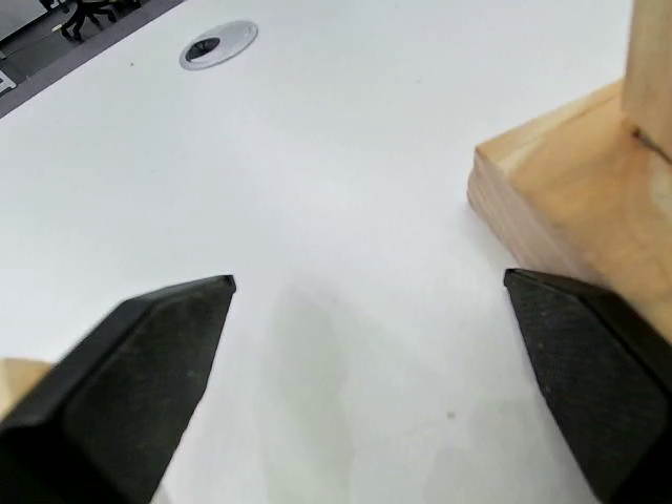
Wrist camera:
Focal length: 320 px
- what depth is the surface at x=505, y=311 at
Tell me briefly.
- Close to 10.4 centimetres.
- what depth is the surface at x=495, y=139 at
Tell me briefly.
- Close to 10.6 centimetres.
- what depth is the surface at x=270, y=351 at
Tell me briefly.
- Close to 11.4 centimetres.
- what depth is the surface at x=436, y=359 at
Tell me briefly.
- Close to 10.1 centimetres.
